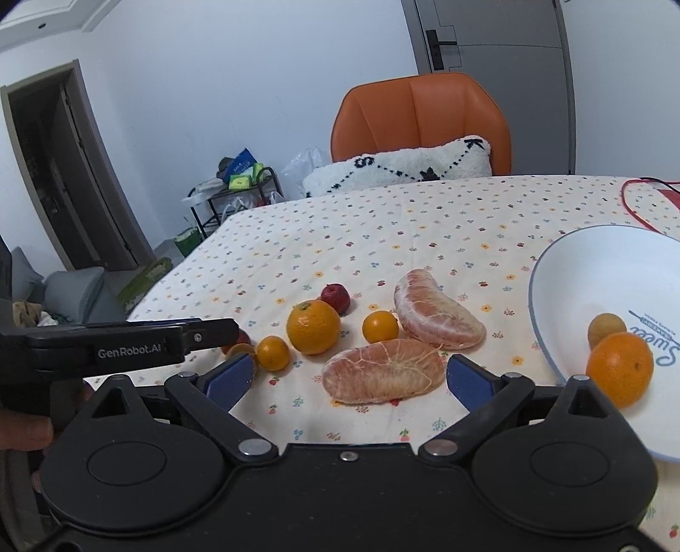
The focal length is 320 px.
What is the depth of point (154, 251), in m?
2.547
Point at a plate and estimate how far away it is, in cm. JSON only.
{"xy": [598, 280], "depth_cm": 19.2}
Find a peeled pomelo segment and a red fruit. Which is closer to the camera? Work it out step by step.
Peeled pomelo segment: at (430, 317), depth: about 20.4 cm
Red fruit: at (334, 294), depth: about 25.3 cm
Comparison: 20.4 < 25.3
Closer: peeled pomelo segment
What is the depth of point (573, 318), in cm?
17.9
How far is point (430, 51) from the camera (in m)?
1.325
